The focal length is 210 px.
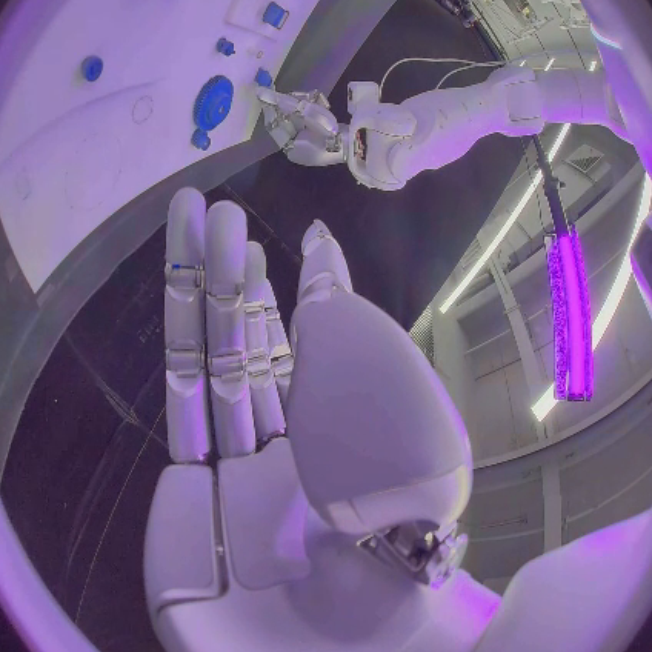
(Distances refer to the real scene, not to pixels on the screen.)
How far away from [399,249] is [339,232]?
0.36 metres

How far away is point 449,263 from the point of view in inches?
45.57

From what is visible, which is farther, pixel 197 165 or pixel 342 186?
pixel 342 186

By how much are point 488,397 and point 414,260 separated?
1.97 m

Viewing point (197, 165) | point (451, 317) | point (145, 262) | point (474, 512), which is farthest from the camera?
point (451, 317)

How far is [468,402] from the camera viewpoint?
6.682 ft

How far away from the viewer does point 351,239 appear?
3.506ft

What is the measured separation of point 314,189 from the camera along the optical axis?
93.3 cm

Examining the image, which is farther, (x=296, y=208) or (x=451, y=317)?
(x=451, y=317)

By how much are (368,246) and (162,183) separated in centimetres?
102.6

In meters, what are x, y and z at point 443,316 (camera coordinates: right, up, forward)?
(1.403, 0.081, 2.252)

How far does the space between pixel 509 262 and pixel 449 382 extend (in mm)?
1939

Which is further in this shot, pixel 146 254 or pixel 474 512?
pixel 474 512

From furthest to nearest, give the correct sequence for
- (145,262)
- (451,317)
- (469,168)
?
1. (451,317)
2. (469,168)
3. (145,262)

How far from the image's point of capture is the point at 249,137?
32.3 centimetres

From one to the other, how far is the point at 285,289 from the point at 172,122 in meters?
0.73

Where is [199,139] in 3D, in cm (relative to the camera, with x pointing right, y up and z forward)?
(-15.8, 18.3, 18.7)

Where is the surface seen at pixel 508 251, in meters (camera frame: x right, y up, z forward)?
(2.638, 0.817, 2.239)

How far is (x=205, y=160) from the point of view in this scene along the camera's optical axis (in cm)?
25.1

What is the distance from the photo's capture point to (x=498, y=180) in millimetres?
901

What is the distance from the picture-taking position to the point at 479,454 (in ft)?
5.69

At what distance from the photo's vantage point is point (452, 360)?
2039 mm

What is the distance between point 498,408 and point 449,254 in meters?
1.80
